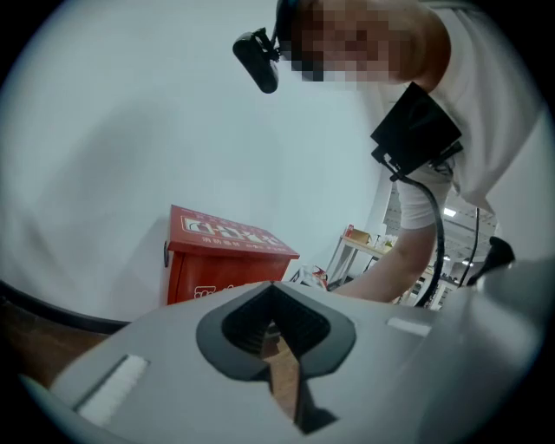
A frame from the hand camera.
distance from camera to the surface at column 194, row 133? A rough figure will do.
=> approximately 0.27 meters
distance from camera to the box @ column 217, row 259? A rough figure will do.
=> approximately 0.21 meters
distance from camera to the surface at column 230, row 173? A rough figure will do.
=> approximately 0.37 meters
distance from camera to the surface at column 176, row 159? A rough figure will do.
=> approximately 0.26 meters
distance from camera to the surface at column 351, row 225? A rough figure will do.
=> approximately 1.19 meters
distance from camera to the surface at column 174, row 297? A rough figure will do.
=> approximately 0.17 meters
